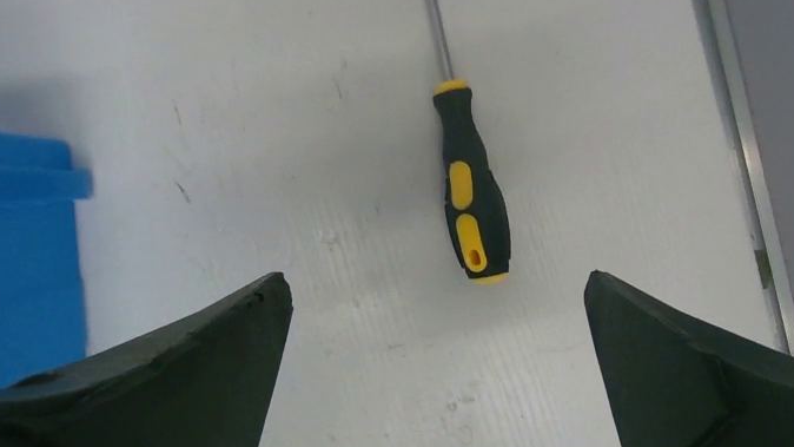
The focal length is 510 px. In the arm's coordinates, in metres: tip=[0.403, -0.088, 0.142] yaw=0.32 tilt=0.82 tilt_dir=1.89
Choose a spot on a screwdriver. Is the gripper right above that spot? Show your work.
Screwdriver: at (475, 203)
Where the gripper would land: (440, 234)
Offset right in the image ≈ 0.016 m
Offset up in the image ≈ 0.018 m
Image right, in the arm's axes = (cos(yaw), sin(yaw)) = (cos(0.32), sin(0.32)) = (0.949, 0.315)
Image up, in the arm's axes = (-sin(yaw), cos(yaw)) = (-0.315, 0.949)
Move = offset right × image right + offset up × image up = 0.016 × (0.949, 0.315) + 0.018 × (-0.315, 0.949) = (0.010, 0.022) m
Goal = tip + move = (0.403, -0.088) + (0.010, 0.022) = (0.413, -0.066) m
Length of the move = √(0.010² + 0.022²) = 0.024 m
Lined up (within 0.02 m)? 0.024 ≥ 0.02, so no
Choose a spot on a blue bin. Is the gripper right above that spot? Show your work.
Blue bin: at (14, 306)
Where the gripper would land: (440, 234)
Offset right in the image ≈ -0.192 m
Offset up in the image ≈ -0.027 m
Image right, in the arm's axes = (cos(yaw), sin(yaw)) = (cos(0.32), sin(0.32)) = (0.949, 0.315)
Image up, in the arm's axes = (-sin(yaw), cos(yaw)) = (-0.315, 0.949)
Move = offset right × image right + offset up × image up = -0.192 × (0.949, 0.315) + (-0.027) × (-0.315, 0.949) = (-0.174, -0.086) m
Goal = tip + move = (0.403, -0.088) + (-0.174, -0.086) = (0.229, -0.174) m
Length of the move = √((-0.174)² + (-0.086)²) = 0.194 m
Lined up (within 0.02 m)? 0.194 ≥ 0.02, so no
